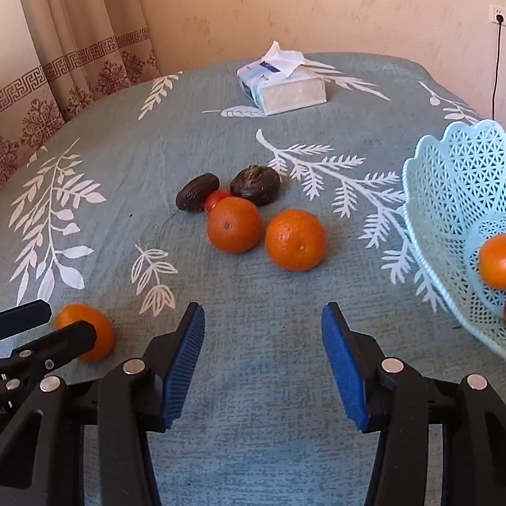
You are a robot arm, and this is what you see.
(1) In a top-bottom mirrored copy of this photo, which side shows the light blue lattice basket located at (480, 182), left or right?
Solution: right
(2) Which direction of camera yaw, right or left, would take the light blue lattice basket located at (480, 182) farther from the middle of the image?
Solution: left
